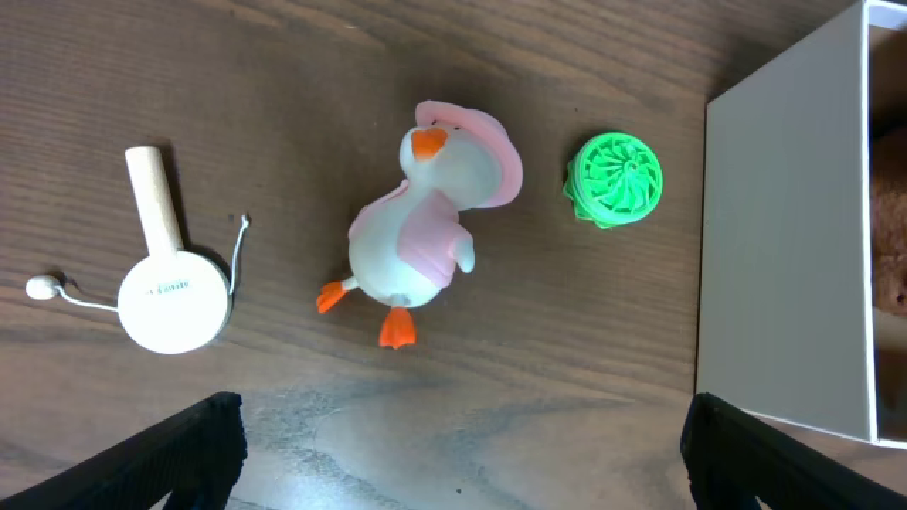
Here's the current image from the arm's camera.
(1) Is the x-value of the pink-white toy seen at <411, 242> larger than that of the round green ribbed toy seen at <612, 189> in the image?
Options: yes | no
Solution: no
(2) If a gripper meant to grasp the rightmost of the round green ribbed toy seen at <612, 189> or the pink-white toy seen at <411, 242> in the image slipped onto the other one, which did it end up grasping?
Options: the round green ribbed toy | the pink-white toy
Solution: the pink-white toy
